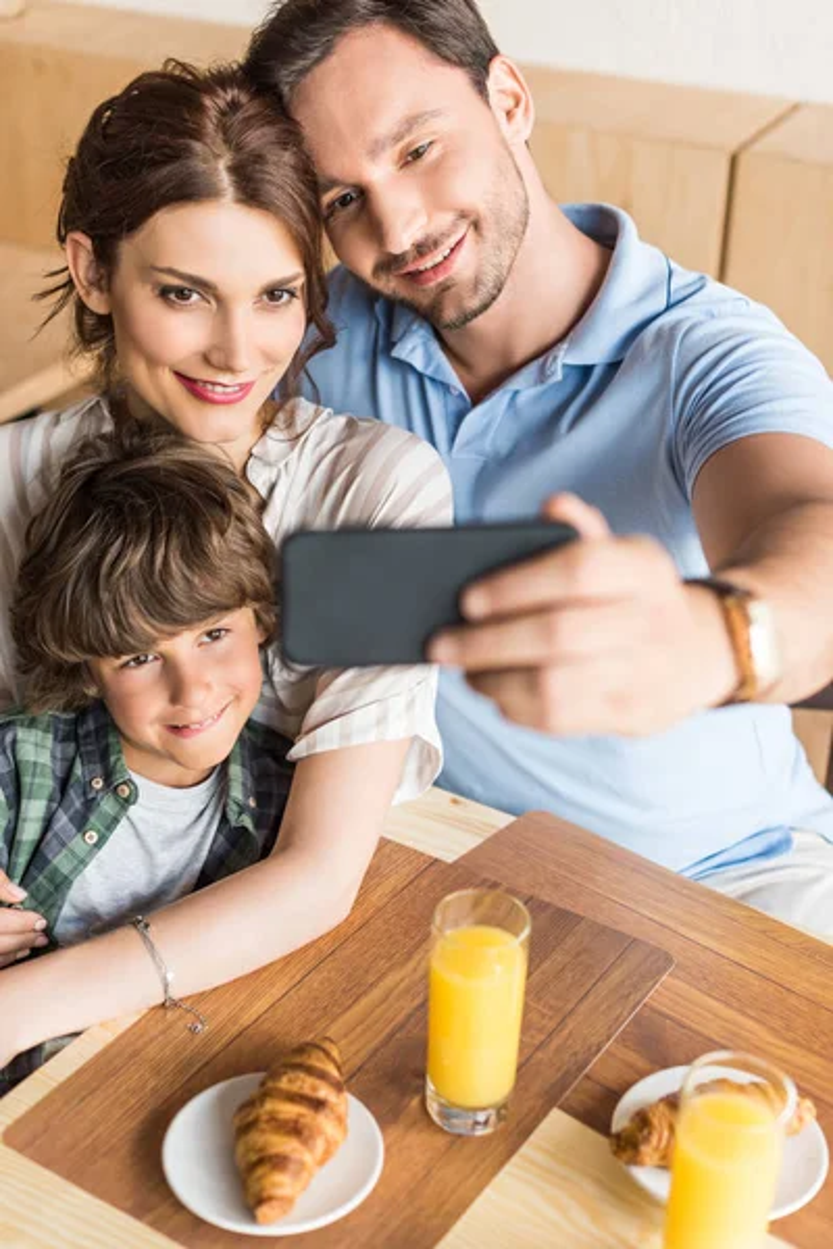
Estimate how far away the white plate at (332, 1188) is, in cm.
111.9
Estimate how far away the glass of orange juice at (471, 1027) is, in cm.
116.2
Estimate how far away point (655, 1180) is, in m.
1.127
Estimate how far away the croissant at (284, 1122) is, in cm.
110.4
